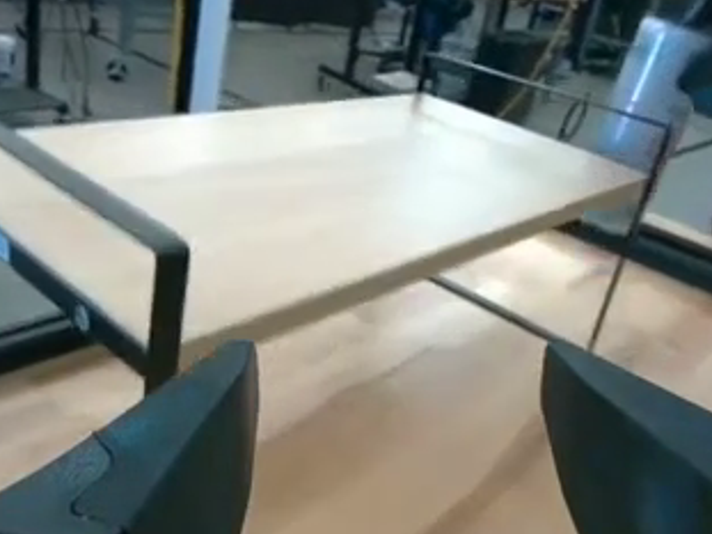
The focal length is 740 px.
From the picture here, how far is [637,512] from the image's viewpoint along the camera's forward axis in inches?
3.17

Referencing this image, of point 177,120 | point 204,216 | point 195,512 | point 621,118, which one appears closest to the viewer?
point 195,512

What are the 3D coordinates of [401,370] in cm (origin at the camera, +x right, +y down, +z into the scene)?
(3.0, 6.9, 50.0)

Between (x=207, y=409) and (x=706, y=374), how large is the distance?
1.864 feet

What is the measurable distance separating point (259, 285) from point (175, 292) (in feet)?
0.195

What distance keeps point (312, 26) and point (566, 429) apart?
5.796m

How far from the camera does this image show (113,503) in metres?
0.061

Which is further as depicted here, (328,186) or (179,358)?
(328,186)

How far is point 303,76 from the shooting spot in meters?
4.599

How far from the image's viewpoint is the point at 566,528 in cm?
39.4

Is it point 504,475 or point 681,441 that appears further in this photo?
point 504,475

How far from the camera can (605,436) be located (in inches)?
3.41

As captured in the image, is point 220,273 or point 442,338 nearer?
point 220,273

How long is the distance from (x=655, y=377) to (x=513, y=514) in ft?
0.706

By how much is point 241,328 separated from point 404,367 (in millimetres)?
277

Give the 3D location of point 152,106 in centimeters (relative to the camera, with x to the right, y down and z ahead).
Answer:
(-99.4, -78.1, 356.3)

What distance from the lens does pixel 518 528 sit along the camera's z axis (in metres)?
0.387

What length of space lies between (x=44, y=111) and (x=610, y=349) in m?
3.012

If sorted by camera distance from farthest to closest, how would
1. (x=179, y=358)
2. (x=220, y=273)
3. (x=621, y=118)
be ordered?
(x=621, y=118)
(x=220, y=273)
(x=179, y=358)

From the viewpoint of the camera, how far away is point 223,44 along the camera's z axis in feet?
8.792

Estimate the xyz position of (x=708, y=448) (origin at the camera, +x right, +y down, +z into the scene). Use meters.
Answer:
(0.034, 0.018, 0.073)

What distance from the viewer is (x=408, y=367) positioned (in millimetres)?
504

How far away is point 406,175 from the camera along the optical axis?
0.407 metres
